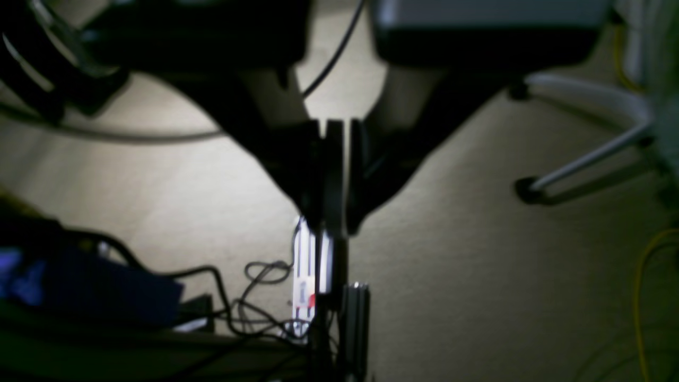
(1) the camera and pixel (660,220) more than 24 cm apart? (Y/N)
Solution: Y
